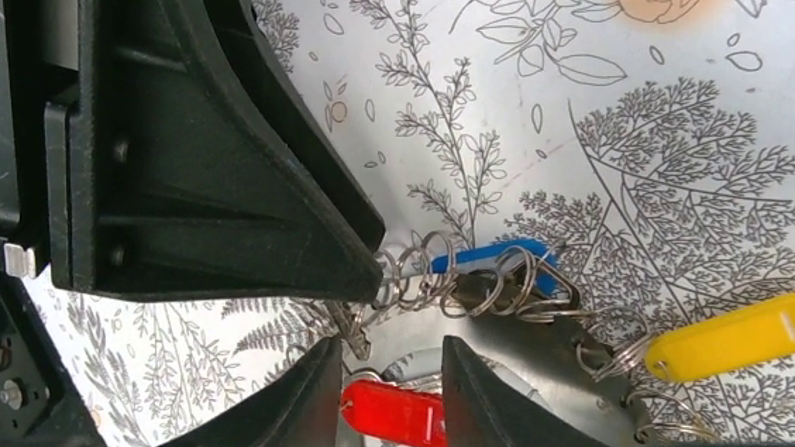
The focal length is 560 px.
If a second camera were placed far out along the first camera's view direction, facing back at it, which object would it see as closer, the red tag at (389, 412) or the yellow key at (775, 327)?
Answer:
the red tag
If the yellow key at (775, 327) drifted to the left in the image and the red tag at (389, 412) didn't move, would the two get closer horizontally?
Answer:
yes
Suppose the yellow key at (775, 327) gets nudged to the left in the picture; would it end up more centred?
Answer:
yes
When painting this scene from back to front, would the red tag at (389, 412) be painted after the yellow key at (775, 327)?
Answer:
no
